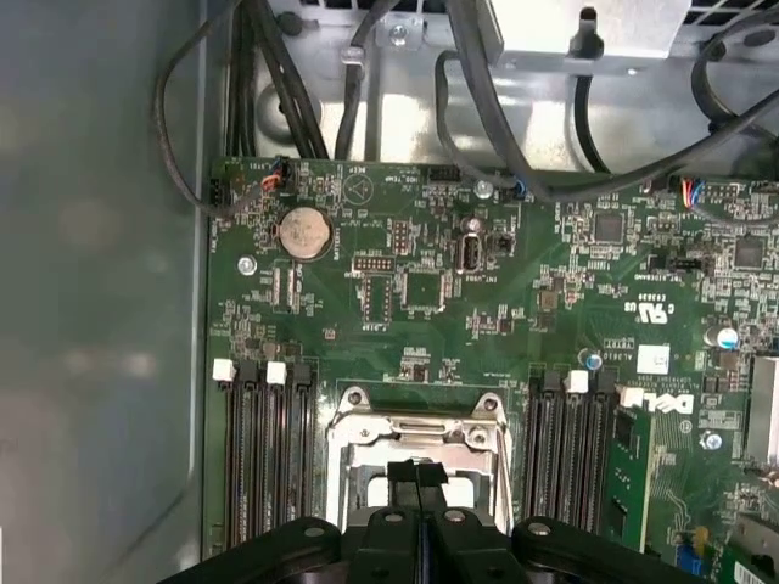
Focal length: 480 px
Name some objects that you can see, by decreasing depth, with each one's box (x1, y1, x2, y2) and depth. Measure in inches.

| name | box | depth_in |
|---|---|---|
| black cable | [239, 6, 257, 157] | 8.2 |
| black cable | [335, 0, 400, 159] | 8.2 |
| black cable | [435, 50, 517, 189] | 8.1 |
| black cable | [246, 1, 315, 158] | 8.0 |
| black RAM slot | [293, 387, 314, 518] | 8.0 |
| black RAM slot | [262, 387, 279, 533] | 8.0 |
| black RAM slot | [273, 387, 292, 528] | 8.0 |
| green motherboard | [203, 158, 779, 577] | 7.9 |
| black cable | [573, 75, 610, 174] | 7.8 |
| black RAM slot | [556, 394, 590, 526] | 7.8 |
| black cable | [248, 0, 329, 159] | 7.8 |
| black RAM slot | [578, 393, 615, 533] | 7.6 |
| silver capacitor | [704, 325, 740, 350] | 7.5 |
| black cable | [448, 0, 779, 202] | 4.8 |

